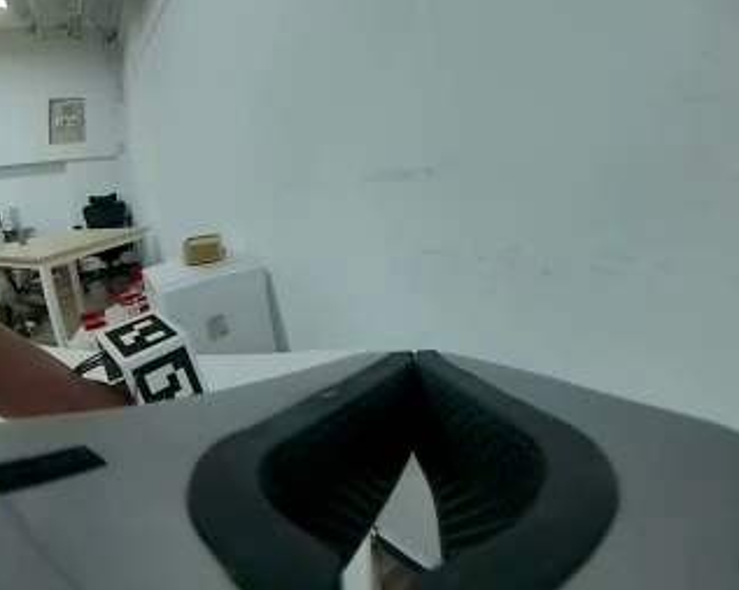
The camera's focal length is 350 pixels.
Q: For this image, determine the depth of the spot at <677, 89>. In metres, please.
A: Somewhere near 0.211 m.
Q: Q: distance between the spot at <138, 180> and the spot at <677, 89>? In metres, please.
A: My estimate is 3.754 m.
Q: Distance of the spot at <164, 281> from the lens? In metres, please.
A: It's roughly 0.878 m from the lens.
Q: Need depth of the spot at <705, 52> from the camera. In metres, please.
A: The spot at <705, 52> sits about 0.177 m away.
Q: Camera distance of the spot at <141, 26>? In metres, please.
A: Depth: 2.196 m.
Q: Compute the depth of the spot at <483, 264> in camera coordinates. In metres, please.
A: Its depth is about 0.452 m.
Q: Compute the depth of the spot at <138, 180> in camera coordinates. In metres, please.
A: Somewhere near 2.937 m.
